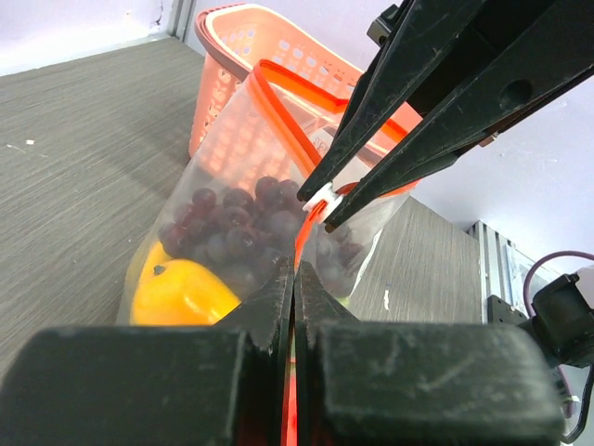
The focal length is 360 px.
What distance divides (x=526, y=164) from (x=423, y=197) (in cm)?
19.4

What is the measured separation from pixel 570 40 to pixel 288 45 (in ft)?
1.52

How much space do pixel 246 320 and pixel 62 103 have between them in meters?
0.50

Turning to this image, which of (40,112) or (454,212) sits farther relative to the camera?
(454,212)

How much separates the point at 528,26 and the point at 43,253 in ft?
1.24

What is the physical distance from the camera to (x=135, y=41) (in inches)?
24.83

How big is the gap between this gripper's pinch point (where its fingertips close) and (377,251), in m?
0.41

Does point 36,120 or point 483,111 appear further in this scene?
point 36,120

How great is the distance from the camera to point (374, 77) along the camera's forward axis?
0.416 ft

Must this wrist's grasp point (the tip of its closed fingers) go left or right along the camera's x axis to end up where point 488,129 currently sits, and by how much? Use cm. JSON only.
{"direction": "right", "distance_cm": 8.1}

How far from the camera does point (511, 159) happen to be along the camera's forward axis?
665 millimetres

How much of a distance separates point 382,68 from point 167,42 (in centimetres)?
67.5

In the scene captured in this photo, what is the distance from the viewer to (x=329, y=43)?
0.66 meters

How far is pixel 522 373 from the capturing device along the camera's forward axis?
32mm

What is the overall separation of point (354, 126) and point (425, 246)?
0.51 meters

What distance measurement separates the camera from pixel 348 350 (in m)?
0.03

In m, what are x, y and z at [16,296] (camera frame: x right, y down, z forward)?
(-0.228, 0.058, 0.292)

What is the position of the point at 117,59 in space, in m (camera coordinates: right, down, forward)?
(-0.282, -0.259, 0.565)

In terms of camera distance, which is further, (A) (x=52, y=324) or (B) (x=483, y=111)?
(A) (x=52, y=324)

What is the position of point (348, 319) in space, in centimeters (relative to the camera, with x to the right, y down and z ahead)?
(1.2, 2.2, 8.5)

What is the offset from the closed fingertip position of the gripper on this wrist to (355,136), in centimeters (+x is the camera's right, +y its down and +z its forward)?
(2.4, -4.9, -1.6)

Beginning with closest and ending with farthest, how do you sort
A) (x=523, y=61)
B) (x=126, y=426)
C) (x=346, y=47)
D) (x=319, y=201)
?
1. (x=126, y=426)
2. (x=523, y=61)
3. (x=319, y=201)
4. (x=346, y=47)

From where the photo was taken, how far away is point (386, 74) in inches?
4.88

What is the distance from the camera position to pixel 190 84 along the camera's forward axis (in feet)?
2.00

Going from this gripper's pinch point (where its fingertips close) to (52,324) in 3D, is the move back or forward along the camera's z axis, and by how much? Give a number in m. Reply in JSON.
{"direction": "forward", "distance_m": 0.141}

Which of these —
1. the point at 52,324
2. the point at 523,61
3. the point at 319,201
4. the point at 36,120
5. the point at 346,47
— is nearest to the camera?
the point at 523,61

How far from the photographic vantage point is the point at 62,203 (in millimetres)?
364
